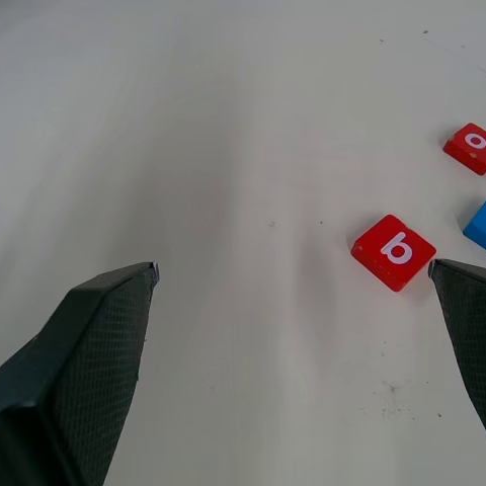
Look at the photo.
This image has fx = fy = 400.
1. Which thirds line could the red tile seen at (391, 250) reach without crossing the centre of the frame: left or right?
right
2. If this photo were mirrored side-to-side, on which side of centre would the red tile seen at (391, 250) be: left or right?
left
